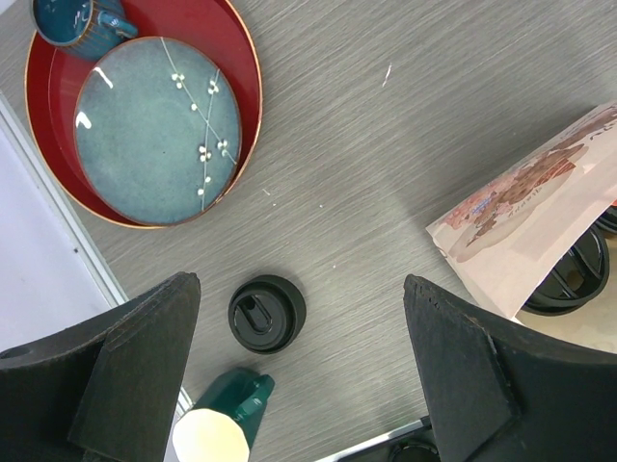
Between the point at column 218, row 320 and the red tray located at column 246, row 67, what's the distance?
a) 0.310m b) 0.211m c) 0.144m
a)
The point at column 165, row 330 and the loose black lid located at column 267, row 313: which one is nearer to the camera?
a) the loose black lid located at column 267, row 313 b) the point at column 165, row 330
b)
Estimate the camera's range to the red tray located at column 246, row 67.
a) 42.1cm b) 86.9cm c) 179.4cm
a)
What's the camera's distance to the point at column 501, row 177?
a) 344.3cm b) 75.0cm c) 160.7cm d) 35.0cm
d)
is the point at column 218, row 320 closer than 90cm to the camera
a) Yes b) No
a)
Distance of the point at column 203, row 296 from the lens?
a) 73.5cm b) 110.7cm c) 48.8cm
c)
